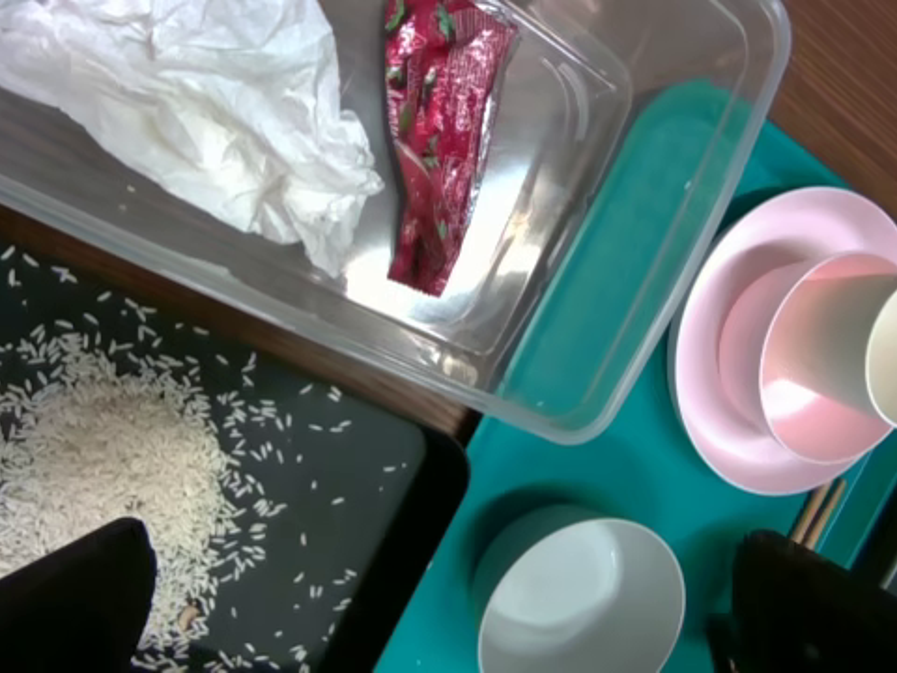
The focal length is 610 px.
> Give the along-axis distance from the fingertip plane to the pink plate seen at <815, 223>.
The pink plate seen at <815, 223>: 28.6cm.
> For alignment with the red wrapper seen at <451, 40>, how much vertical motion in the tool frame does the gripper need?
Shift 7.3cm up to line up.
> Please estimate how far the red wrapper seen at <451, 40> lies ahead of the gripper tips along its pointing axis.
Roughly 21.5cm ahead of the tips.
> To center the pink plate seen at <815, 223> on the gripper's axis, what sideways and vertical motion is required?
Go 22.2cm right and 2.5cm down.
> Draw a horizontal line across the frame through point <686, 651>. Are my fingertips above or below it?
The fingertips appear above point <686, 651> in the frame.
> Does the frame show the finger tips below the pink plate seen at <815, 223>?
Yes.
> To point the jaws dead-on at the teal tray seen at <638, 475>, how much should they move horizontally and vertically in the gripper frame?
It's 11.6cm right and 16.3cm down in the gripper's frame.
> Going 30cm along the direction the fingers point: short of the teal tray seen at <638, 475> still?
No.
